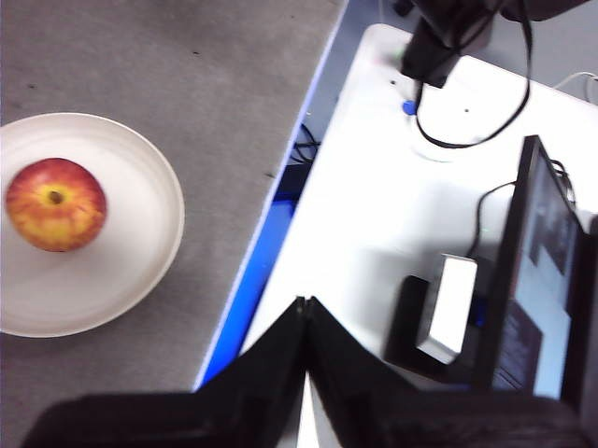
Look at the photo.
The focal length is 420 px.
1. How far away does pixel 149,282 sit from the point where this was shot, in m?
0.358 m or so.
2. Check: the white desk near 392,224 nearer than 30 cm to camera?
no
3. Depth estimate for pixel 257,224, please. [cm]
Roughly 40.9 cm.
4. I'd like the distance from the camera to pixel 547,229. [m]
The camera is 0.353 m from pixel 547,229.
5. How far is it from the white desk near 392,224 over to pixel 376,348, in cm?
Around 12.5 cm.
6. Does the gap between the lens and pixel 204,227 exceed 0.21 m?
yes
